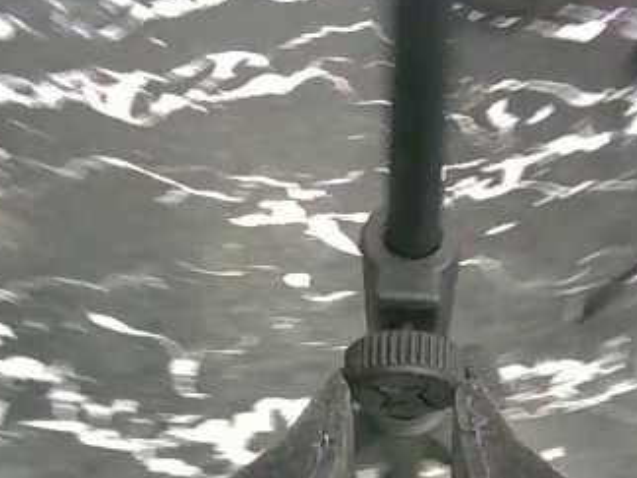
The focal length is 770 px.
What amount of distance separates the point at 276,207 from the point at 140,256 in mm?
59

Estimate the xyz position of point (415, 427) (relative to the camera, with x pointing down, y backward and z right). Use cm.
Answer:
(2.9, -11.8, 1.5)

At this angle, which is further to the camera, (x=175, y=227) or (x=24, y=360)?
(x=175, y=227)

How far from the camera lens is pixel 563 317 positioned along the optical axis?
1.073 ft

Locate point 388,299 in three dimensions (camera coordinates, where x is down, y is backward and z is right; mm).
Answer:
(11, -136, 12)

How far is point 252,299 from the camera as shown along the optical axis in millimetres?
317

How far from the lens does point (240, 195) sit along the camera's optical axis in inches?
13.29

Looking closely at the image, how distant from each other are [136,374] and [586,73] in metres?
0.27

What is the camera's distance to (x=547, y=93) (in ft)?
1.25

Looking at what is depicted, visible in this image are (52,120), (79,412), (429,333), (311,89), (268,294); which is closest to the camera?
(429,333)

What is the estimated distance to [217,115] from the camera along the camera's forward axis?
0.35 m

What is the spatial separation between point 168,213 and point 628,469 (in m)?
0.22

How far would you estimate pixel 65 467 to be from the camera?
0.28m

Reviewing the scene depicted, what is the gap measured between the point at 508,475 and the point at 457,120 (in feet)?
0.96

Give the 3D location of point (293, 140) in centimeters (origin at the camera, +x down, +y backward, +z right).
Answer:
(-4.3, -35.3, -1.0)

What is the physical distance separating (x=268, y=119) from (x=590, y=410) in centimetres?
19.1

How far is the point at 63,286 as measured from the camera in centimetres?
31.2

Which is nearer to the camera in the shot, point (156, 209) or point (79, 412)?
point (79, 412)

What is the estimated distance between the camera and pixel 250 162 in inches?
13.62

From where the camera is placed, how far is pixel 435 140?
0.375ft

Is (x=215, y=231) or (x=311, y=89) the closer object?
(x=215, y=231)

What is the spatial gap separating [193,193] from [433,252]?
0.21 metres

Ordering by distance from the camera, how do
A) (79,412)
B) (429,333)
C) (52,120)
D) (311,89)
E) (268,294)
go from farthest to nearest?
(311,89) → (52,120) → (268,294) → (79,412) → (429,333)
